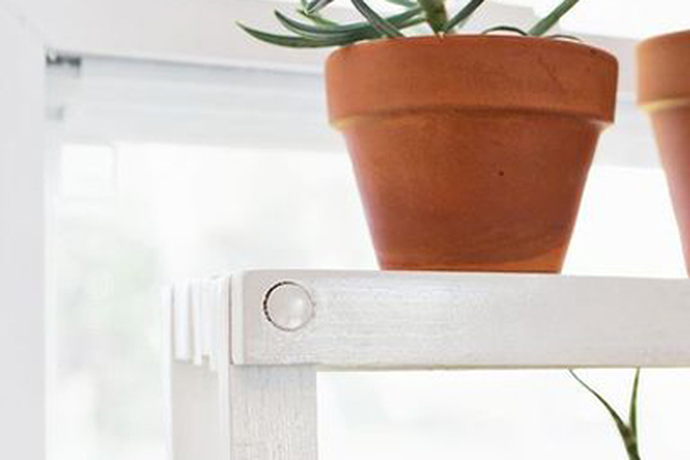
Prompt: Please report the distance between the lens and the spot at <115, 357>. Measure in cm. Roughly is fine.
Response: 99 centimetres

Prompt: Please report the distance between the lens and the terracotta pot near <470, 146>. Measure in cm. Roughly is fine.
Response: 79 centimetres

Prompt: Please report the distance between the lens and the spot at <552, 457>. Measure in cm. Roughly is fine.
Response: 108 centimetres

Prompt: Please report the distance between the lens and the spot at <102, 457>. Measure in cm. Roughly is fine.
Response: 99 centimetres

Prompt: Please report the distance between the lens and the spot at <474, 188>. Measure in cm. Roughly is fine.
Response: 80 centimetres

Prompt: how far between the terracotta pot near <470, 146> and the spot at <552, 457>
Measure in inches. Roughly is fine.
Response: 12 inches

